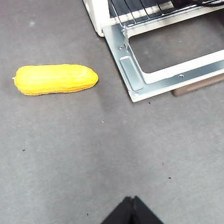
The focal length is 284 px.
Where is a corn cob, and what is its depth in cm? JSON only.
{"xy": [56, 80], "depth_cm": 46.3}
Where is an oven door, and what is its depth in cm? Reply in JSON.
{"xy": [139, 80], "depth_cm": 43.9}
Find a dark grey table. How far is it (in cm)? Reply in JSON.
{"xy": [52, 160], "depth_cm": 44.5}
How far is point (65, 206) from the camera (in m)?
0.417
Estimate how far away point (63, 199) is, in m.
0.421
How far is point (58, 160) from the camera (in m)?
0.445
